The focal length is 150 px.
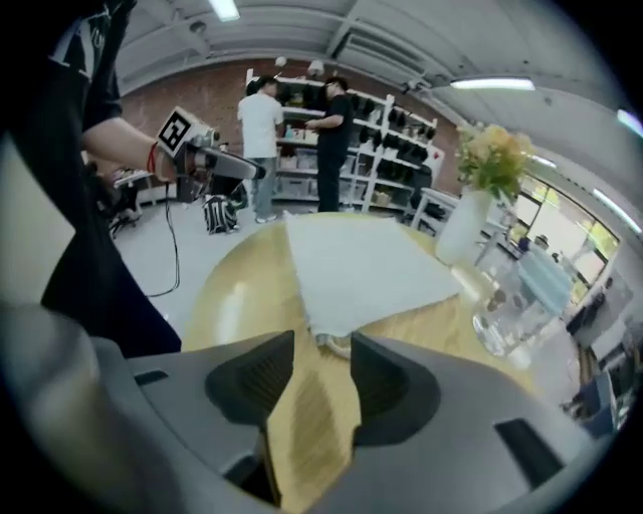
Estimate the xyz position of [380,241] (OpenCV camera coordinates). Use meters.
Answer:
(0.122, -0.035, 0.316)

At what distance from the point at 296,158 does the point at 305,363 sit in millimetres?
2449

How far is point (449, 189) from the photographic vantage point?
3434 millimetres

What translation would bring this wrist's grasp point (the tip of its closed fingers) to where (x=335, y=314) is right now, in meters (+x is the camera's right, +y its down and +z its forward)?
(0.020, 0.014, 0.064)

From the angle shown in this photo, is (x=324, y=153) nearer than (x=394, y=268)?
No

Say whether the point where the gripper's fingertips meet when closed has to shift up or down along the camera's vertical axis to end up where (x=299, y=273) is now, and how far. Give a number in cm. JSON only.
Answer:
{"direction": "up", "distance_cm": 3.0}

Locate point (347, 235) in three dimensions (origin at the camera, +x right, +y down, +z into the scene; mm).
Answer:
(48, -47, 313)

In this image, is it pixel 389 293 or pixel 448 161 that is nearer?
pixel 389 293

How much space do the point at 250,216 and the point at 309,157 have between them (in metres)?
1.24

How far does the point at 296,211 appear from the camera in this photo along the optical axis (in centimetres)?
228.0

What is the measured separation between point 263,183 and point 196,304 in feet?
5.92

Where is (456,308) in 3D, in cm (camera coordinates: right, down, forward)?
(22.6, 8.7, 20.1)

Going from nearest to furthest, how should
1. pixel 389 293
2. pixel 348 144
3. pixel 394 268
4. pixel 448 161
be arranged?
pixel 389 293
pixel 394 268
pixel 348 144
pixel 448 161

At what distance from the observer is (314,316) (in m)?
0.16

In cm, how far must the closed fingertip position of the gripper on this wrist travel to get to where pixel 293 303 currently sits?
7.8

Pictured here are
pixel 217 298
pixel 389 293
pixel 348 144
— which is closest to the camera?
pixel 217 298

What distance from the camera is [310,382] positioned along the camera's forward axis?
4.53 inches

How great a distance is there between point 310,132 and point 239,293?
2482 millimetres

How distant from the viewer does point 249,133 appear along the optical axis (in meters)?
1.17

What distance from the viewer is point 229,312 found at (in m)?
0.15

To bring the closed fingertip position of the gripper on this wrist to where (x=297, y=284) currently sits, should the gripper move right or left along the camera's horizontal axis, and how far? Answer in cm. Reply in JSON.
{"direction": "left", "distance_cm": 2.9}

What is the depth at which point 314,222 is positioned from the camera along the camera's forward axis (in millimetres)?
335

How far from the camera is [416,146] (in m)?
2.06

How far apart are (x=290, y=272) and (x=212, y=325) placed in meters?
0.12

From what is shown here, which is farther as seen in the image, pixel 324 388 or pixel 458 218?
pixel 458 218

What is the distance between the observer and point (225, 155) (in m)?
0.19

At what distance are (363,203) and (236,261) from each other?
9.042 ft
